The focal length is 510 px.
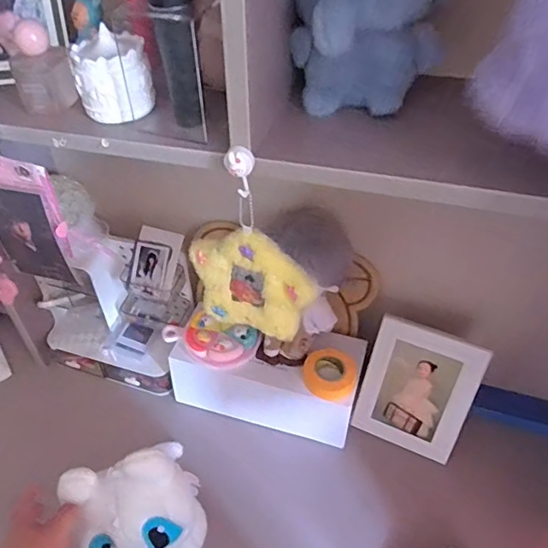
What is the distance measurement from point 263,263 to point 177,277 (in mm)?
299

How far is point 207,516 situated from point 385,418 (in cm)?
30.2

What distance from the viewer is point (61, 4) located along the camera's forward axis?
1.883 ft

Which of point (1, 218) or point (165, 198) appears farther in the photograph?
point (165, 198)

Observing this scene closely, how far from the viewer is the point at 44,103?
52.0 cm

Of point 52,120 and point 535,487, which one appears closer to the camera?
point 52,120

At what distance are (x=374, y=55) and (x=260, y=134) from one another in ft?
0.395

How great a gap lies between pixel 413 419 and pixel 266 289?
36.6cm

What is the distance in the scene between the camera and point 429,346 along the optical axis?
72.7cm

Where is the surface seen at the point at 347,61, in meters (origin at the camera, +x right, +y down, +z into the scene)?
(0.063, -0.189, 0.475)

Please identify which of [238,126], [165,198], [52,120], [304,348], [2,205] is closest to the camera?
[238,126]

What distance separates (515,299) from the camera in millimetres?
786

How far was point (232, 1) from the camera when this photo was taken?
1.216 feet

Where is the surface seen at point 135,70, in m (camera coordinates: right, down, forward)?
(-0.134, -0.194, 0.483)

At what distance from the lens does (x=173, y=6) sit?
0.423 m

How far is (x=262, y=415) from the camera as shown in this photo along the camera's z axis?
800 mm

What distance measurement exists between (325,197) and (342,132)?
277 millimetres

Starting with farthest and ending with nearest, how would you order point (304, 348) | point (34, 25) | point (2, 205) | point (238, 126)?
1. point (304, 348)
2. point (2, 205)
3. point (34, 25)
4. point (238, 126)

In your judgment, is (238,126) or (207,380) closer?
(238,126)

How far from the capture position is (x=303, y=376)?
72.4cm

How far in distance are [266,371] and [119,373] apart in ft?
0.910

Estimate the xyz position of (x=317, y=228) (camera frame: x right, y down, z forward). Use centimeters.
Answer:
(5.1, -5.5, 64.0)

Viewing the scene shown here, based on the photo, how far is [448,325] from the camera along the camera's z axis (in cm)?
76.2
